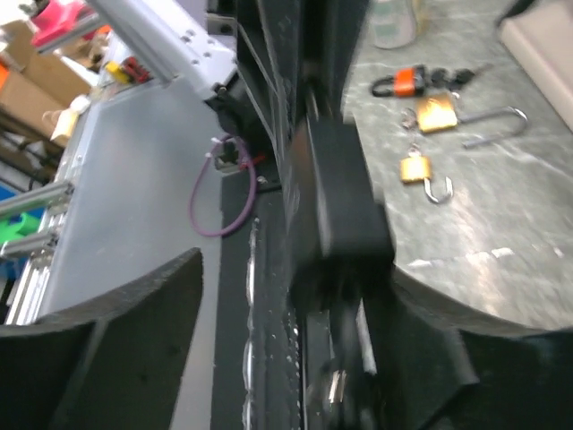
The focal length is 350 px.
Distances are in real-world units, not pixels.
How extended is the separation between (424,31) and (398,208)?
0.325 metres

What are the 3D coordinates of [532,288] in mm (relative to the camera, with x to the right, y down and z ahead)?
(248, 79, 361)

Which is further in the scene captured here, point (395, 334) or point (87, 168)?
point (87, 168)

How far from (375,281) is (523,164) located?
41.2 cm

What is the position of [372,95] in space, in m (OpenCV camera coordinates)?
(0.127, -0.187, 0.558)

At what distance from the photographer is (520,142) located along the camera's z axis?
434 millimetres

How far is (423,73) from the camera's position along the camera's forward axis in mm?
512

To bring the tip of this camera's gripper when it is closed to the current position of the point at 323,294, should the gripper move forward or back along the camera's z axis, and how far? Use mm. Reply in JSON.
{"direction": "back", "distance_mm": 40}

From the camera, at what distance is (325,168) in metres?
0.102

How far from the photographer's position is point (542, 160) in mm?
414

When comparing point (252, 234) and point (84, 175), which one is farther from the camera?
point (84, 175)

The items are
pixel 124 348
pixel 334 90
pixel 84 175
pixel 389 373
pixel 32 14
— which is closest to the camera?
pixel 124 348

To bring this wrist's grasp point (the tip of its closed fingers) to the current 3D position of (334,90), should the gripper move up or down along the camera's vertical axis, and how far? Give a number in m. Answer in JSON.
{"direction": "up", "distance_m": 0.066}

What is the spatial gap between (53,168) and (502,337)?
2.760 m

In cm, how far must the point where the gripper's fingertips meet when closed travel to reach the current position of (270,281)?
33.8

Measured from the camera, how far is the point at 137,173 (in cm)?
69.8

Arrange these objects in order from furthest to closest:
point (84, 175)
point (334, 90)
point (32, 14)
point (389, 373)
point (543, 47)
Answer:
1. point (32, 14)
2. point (84, 175)
3. point (543, 47)
4. point (334, 90)
5. point (389, 373)

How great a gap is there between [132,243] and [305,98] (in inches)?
22.34

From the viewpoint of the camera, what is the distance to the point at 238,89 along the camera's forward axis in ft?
1.529

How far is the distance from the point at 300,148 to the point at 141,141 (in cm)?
71.9

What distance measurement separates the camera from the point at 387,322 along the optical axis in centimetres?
10.5

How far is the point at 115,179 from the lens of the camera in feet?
2.350

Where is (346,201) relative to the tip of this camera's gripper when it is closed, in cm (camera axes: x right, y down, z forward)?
(2.0, -2.2, -5.4)

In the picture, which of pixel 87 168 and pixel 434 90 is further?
pixel 87 168

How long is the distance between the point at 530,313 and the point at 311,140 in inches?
14.20

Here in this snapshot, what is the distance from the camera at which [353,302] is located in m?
0.111

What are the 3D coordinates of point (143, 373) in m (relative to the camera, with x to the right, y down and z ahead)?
(-0.039, 0.042, 0.091)
